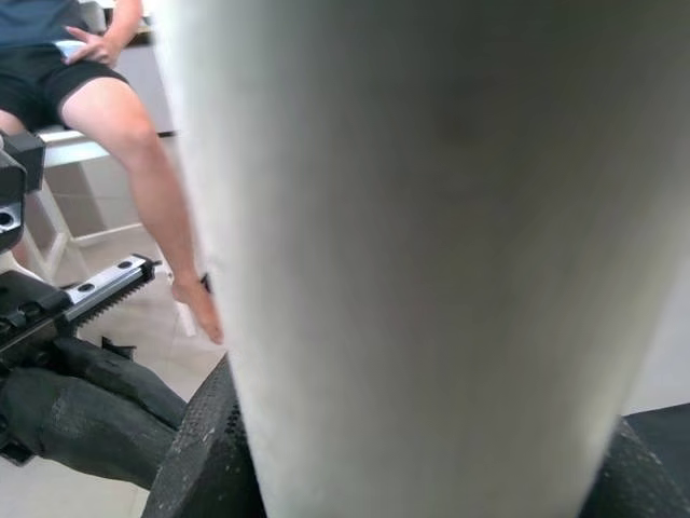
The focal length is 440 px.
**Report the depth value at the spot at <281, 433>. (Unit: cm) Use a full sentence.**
Seen from the camera, the spot at <281, 433> lies at a depth of 6.2 cm.

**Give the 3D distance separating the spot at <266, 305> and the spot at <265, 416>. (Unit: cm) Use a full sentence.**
In the real scene, the spot at <266, 305> and the spot at <265, 416> are separated by 1.9 cm, point to point.

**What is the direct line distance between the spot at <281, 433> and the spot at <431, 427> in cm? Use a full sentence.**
The real-world distance between the spot at <281, 433> and the spot at <431, 427> is approximately 2.1 cm.

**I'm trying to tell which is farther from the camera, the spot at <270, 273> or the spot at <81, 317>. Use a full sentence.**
When the spot at <270, 273> and the spot at <81, 317> are compared by camera distance, the farther is the spot at <81, 317>.

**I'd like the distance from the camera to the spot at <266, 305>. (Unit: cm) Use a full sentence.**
From the lens, the spot at <266, 305> is about 5.3 cm away.

